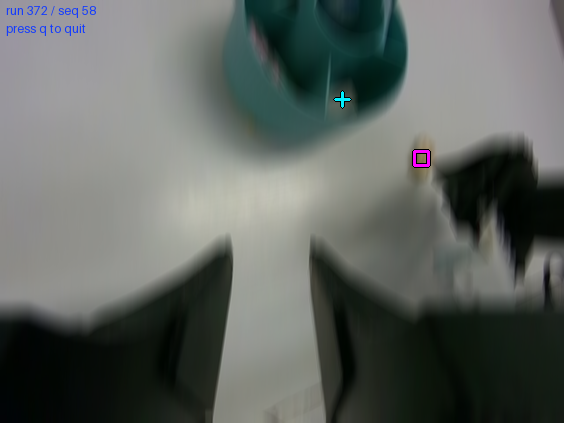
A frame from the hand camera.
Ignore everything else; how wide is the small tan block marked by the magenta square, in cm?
2.7 centimeters
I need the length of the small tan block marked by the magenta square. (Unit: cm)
3.9 centimeters
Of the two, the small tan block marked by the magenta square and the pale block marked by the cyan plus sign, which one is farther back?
the small tan block
